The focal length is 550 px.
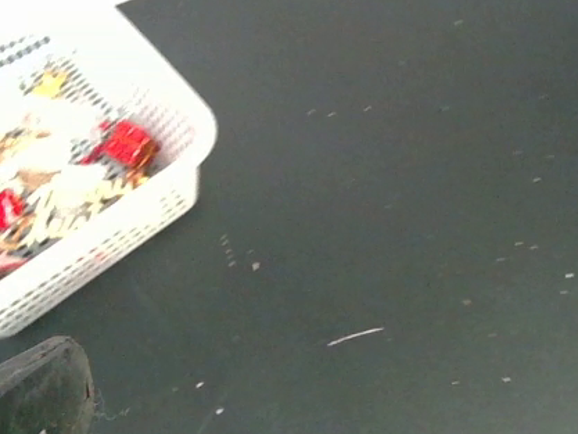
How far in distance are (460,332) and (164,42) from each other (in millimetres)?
436

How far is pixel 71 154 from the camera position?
528 millimetres

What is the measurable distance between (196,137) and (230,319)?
14.6 centimetres

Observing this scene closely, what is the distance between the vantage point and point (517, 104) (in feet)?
1.649

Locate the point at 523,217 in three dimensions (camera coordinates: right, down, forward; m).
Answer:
(0.200, 0.000, 0.448)

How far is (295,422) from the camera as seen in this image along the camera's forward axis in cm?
40.2

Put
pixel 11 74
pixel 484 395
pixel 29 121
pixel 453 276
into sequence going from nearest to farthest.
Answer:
pixel 484 395, pixel 453 276, pixel 29 121, pixel 11 74

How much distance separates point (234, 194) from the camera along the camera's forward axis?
1.639 feet

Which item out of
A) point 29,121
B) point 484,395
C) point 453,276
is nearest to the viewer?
point 484,395

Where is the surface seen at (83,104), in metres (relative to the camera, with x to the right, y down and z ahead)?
(-0.205, -0.113, 0.559)

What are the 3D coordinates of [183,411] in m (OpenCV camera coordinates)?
(-0.076, 0.142, 0.418)

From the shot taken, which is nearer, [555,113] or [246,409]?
[246,409]

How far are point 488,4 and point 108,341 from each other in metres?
0.507

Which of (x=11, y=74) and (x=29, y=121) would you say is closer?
(x=29, y=121)

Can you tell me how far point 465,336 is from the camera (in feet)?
1.347

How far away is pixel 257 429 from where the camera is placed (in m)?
0.404

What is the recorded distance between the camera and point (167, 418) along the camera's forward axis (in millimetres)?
417

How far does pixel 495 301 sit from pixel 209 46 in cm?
39.6

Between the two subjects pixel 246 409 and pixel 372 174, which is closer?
pixel 246 409

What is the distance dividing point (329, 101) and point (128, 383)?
1.008ft

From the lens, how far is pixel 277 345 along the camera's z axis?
430 millimetres

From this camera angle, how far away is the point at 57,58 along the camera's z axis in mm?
598

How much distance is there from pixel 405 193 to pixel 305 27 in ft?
0.777
